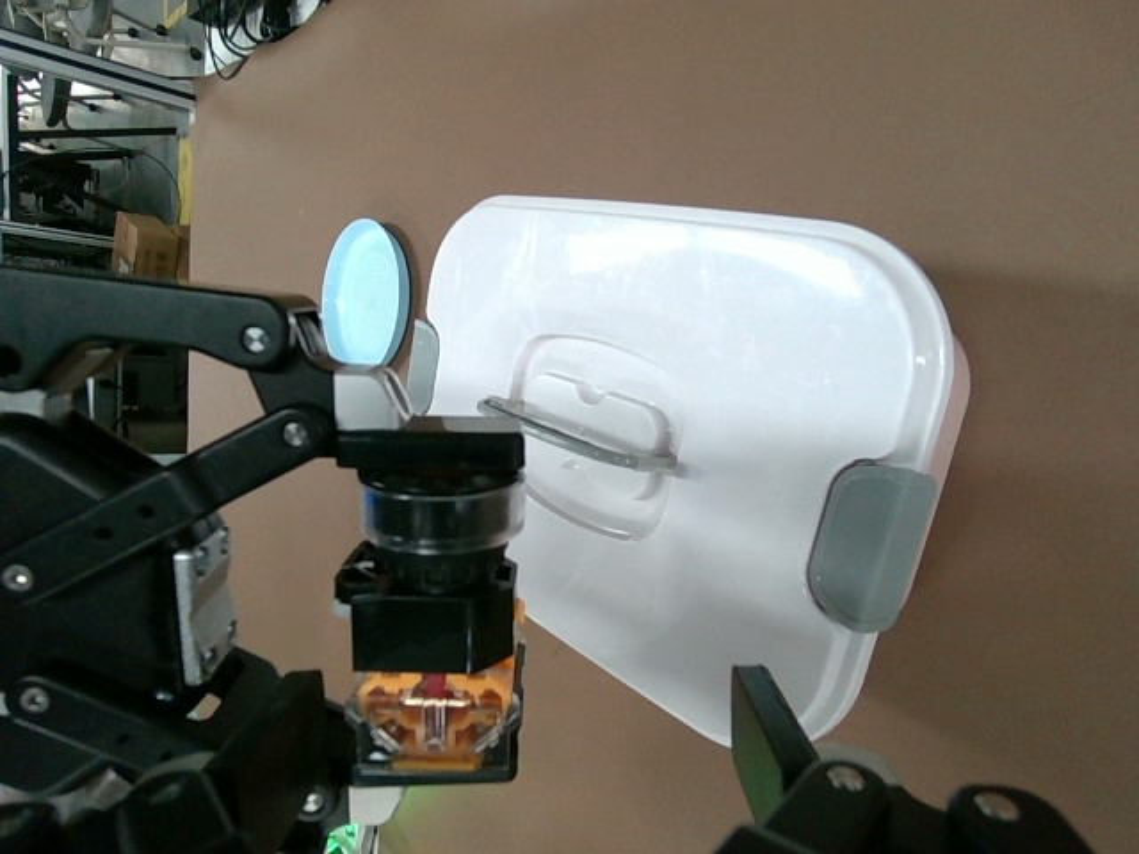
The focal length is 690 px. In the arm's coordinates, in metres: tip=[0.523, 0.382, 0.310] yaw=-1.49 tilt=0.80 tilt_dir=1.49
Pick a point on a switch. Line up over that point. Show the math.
Switch: at (431, 588)
Going straight down, the gripper lands at: (528, 680)
Offset right in the picture ≈ 0.002 m
Offset up in the picture ≈ 0.027 m
Picture right, in the arm's axes = (cos(yaw), sin(yaw)) = (cos(-1.49), sin(-1.49)) = (0.081, -0.997)
Picture up, in the arm's axes = (-sin(yaw), cos(yaw)) = (0.997, 0.081)
Move = offset right * picture right + offset up * picture up = 0.002 * (0.081, -0.997) + 0.027 * (0.997, 0.081) = (0.027, 0.000) m
Target = tip + move = (0.523, 0.382) + (0.027, 0.000) = (0.550, 0.382) m
Distance to move = sqrt(0.027^2 + 0.000^2) = 0.027 m
Already lined up (within 0.02 m)? 0.027 >= 0.02, so no
